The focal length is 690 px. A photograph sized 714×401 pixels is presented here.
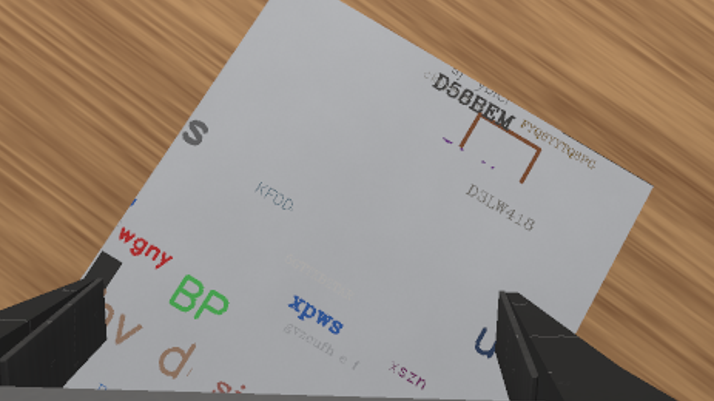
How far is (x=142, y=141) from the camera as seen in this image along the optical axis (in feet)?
0.828

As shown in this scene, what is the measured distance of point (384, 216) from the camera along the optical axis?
0.218 metres

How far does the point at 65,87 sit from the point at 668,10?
227mm

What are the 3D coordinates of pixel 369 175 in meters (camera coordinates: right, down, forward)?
(0.004, -0.008, 0.220)

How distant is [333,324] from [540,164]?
8.3 centimetres

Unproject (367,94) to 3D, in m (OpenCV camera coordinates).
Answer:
(0.004, -0.034, 0.223)

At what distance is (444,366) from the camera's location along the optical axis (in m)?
0.212

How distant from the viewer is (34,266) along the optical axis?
0.247m

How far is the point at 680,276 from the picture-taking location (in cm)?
24.5

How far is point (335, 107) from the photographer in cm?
22.3

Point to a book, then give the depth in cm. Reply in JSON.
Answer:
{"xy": [349, 222], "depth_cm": 21.8}

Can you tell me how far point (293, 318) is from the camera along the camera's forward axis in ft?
0.703

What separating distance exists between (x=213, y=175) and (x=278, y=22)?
2.12 inches

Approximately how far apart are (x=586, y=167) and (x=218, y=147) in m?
0.118

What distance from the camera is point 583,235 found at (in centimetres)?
21.7
